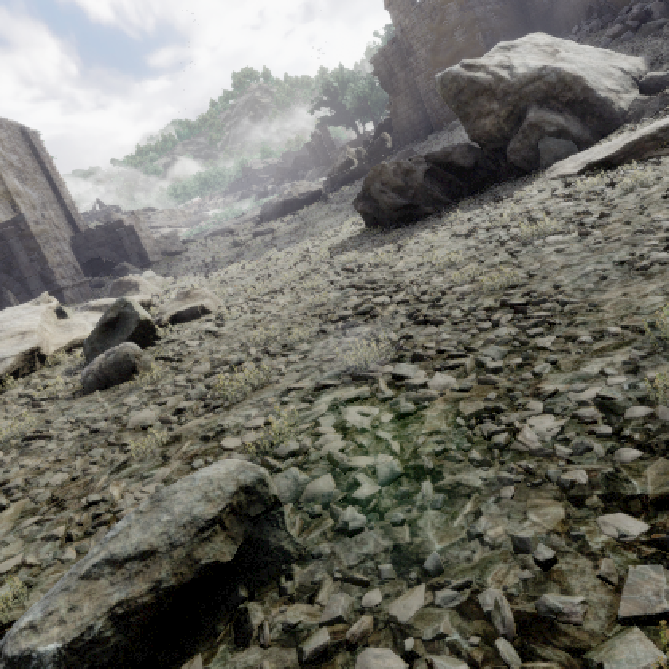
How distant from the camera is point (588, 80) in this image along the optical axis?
1203 centimetres

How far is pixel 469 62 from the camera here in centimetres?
1254

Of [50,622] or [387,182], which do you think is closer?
[50,622]

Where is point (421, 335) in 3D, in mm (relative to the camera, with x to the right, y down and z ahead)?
(777, -25, 4533)

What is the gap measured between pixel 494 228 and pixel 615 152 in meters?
2.87

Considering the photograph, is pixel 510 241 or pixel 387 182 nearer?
pixel 510 241

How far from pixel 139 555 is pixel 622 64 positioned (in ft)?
55.1

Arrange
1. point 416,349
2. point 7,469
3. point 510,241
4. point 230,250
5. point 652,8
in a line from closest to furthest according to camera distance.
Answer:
point 416,349
point 7,469
point 510,241
point 652,8
point 230,250

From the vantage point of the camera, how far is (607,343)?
3068 mm

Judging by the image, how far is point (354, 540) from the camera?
7.29 feet

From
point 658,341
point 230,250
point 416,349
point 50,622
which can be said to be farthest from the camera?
point 230,250

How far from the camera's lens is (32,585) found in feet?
8.88

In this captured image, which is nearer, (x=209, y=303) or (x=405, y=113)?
(x=209, y=303)

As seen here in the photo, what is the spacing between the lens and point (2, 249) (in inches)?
750

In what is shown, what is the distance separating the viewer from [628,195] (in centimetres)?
664

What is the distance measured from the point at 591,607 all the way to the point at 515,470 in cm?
71

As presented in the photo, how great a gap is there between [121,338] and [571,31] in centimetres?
2798

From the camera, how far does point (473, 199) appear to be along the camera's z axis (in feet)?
39.2

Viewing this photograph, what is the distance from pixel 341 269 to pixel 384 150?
30941 mm

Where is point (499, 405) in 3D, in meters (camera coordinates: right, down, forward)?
(0.88, 0.36, 2.76)

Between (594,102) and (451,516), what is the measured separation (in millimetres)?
13336

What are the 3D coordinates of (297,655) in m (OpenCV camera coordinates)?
(-0.12, 1.02, 1.78)

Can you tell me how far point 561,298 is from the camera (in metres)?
3.96
